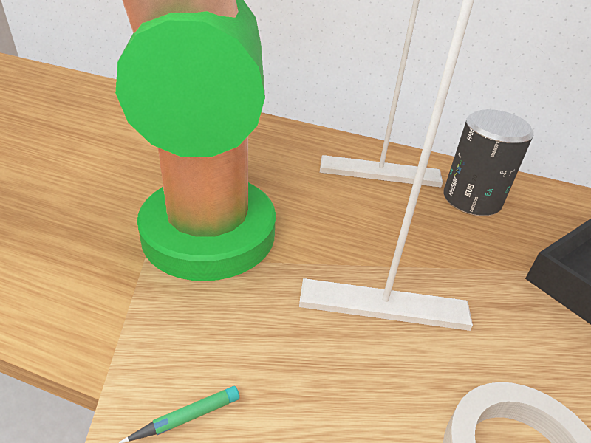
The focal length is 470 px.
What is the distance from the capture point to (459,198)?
1.879ft

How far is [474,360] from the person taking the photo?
1.360ft

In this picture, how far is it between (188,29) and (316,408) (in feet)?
0.970

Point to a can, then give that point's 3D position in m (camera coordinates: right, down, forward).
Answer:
(487, 162), at (0.215, -0.067, 0.529)

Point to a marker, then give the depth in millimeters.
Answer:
[186, 413], 349 millimeters

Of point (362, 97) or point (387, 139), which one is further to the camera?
point (362, 97)

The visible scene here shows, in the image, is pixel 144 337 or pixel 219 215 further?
pixel 219 215

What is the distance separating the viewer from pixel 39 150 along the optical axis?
62.8 cm

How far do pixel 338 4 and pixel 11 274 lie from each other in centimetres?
61.8

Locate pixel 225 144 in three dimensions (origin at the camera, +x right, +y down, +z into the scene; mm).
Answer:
(-56, -62, 381)

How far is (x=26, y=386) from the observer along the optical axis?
1.235 meters

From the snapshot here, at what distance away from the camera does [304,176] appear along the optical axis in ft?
2.038

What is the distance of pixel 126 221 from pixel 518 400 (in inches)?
16.58

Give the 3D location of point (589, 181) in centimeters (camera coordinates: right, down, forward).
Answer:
(49.8, -6.8, 80.0)

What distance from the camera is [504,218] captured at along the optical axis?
1.901 ft

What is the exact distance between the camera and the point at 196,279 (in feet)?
1.508

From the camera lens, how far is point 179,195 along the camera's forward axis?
43.7cm

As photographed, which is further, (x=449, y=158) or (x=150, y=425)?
(x=449, y=158)

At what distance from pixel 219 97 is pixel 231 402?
233 mm
